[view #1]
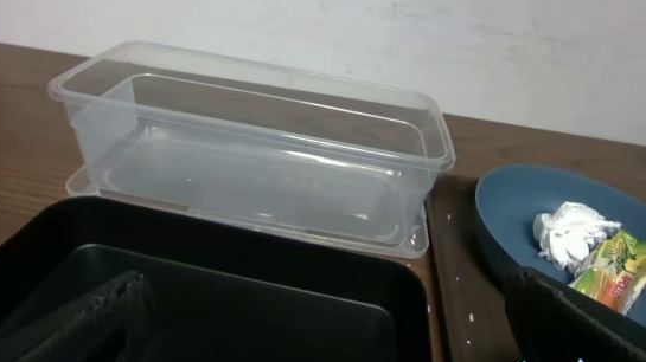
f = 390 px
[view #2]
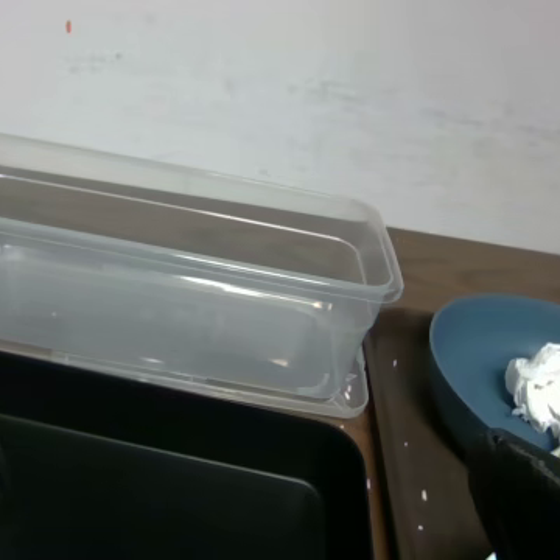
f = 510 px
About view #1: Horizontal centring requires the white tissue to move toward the left.
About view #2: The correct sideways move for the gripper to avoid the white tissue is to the left.
